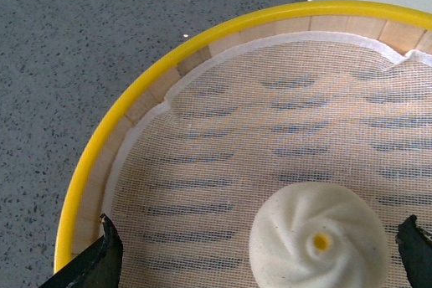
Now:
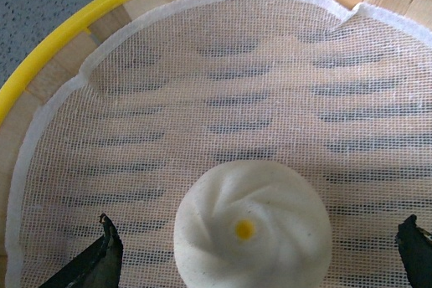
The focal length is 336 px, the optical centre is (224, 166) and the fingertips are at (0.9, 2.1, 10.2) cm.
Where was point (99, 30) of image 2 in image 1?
[185, 65]
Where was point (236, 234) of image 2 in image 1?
[313, 245]
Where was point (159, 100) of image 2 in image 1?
[228, 124]
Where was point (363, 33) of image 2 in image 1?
[413, 74]
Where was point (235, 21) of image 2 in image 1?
[298, 59]
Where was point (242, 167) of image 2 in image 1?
[312, 189]
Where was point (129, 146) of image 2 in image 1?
[201, 164]
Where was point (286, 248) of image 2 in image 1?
[355, 259]
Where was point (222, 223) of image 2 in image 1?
[301, 236]
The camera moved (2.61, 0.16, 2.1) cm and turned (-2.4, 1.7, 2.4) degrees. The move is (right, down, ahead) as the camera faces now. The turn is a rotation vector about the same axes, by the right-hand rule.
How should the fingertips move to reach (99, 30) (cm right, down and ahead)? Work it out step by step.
Match in image 1: (185, 65)
Lens distortion: small
Corrected for the turn = (185, 65) rotated by (2.4, -1.7, -2.4) degrees = (170, 51)
Disparity in x = 170 - 99 = 71 px
Pixels from centre = 170 - 224 = -54 px
Depth = (focal length * move right - pixels from centre * move ahead) / disparity = (336 * 2.61 - (-54) * 2.1) / 71 = (876.96 - (-113.4)) / 71 = 990.36 / 71 = 13.9 cm
Right of the camera = (x - centre x) * depth / focal length = (99 - 224) * 13.9 / 336 = -5.2 cm
Down from the camera = (y - centre y) * depth / focal length = (30 - 166) * 13.9 / 336 = -5.6 cm
Offset = (right, down, depth) - fingertips = (-5.2, -5.6, 13.9) - (0.9, 2.1, 10.2) = (-6.1, -7.7, 3.7) cm
Is that point where the fingertips would close? no
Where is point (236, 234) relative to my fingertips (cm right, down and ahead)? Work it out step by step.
Match in image 1: (313, 245)
Lens distortion: small
Corrected for the turn = (313, 245) rotated by (2.4, -1.7, -2.4) degrees = (305, 226)
Disparity in x = 305 - 236 = 69 px
Pixels from centre = 305 - 224 = 81 px
Depth = (focal length * move right - pixels from centre * move ahead) / disparity = (336 * 2.61 - 81 * 2.1) / 69 = (876.96 - 170.1) / 69 = 706.86 / 69 = 10.2 cm
Right of the camera = (x - centre x) * depth / focal length = (236 - 224) * 10.2 / 336 = 0.4 cm
Down from the camera = (y - centre y) * depth / focal length = (234 - 166) * 10.2 / 336 = 2.1 cm
Offset = (right, down, depth) - fingertips = (0.4, 2.1, 10.2) - (0.9, 2.1, 10.2) = (-0.5, 0.0, 0.0) cm
Is that point where the fingertips would close? yes
